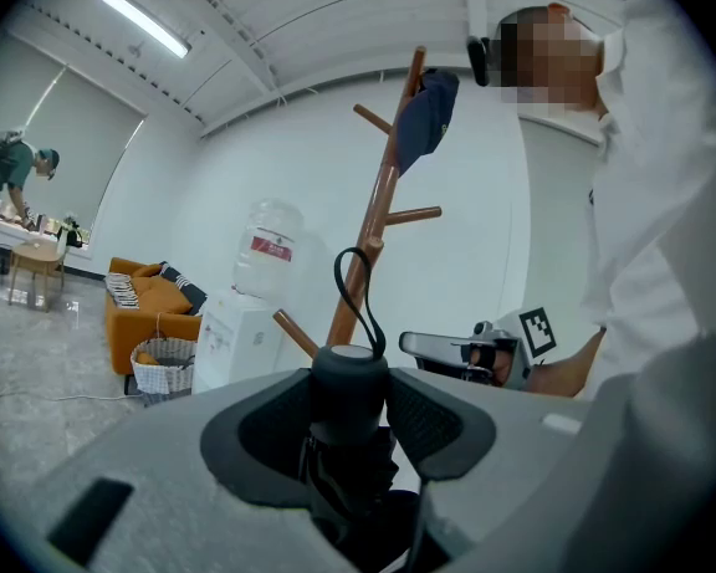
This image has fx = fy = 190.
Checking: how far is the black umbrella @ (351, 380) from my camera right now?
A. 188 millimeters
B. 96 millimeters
B.
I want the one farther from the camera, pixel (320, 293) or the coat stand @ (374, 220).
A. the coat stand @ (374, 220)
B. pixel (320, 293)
B.
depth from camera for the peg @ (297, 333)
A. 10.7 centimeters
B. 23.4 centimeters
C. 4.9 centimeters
B.
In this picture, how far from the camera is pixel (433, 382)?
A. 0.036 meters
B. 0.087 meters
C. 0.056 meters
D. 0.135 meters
B.
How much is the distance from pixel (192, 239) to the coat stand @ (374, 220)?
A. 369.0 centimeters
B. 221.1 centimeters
B.
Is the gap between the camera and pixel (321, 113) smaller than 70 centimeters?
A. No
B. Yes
A.
